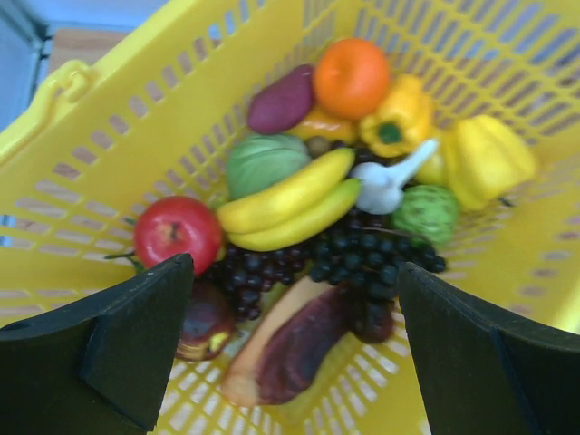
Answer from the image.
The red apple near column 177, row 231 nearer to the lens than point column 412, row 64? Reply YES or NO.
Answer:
YES
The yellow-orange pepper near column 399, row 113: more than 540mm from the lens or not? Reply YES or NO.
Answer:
NO
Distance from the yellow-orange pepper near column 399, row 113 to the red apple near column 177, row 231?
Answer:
244mm
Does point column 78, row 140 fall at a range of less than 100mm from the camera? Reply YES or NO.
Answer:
NO
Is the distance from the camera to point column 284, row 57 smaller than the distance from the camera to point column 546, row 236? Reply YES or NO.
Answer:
NO
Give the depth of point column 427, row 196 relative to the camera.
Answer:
374mm
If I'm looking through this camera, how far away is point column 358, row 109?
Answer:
351mm
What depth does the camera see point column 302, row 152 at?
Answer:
375mm
